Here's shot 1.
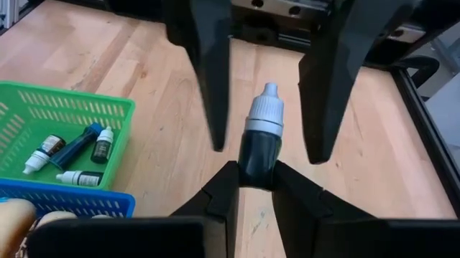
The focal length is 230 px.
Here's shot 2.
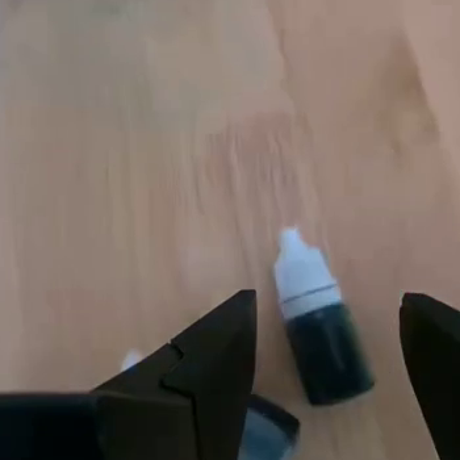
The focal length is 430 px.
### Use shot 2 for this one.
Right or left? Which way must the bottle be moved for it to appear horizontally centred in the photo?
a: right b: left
b

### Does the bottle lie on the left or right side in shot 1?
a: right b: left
b

